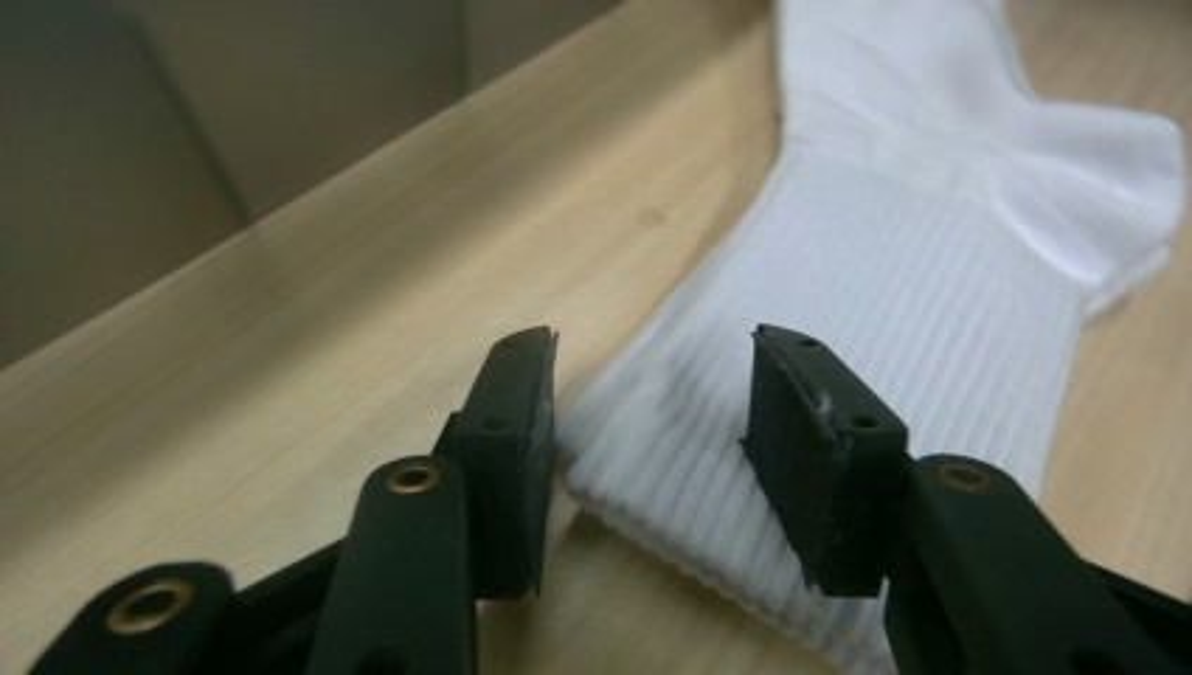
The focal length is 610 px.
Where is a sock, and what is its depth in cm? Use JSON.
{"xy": [962, 217], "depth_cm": 15.1}
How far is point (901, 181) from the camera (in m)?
0.155
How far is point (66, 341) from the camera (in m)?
0.110
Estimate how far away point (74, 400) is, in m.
0.106
